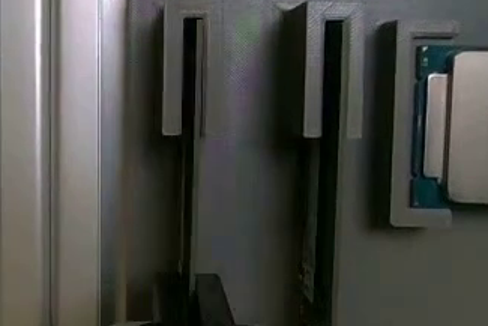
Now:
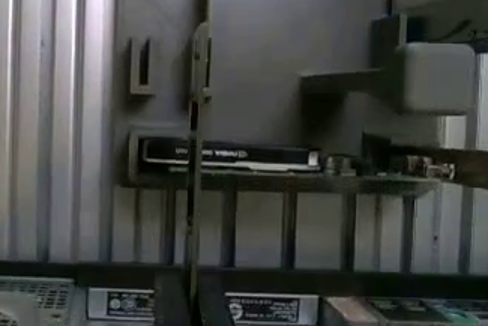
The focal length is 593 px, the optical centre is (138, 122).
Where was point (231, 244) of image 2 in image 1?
out of view
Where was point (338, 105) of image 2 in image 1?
out of view
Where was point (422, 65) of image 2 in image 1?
out of view
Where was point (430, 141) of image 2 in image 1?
out of view
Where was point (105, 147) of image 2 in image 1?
out of view
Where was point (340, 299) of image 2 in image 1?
out of view
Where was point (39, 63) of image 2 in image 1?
out of view
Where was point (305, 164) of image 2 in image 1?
out of view
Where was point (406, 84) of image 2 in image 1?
out of view
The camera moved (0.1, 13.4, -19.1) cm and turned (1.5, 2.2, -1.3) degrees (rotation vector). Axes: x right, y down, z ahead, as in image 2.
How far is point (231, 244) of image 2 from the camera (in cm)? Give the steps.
Match in image 1: out of view, so can't triangulate
Depth ≈ 38.2 cm
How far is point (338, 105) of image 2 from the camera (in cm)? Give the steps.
Match in image 1: out of view, so can't triangulate
Depth ≈ 37.4 cm
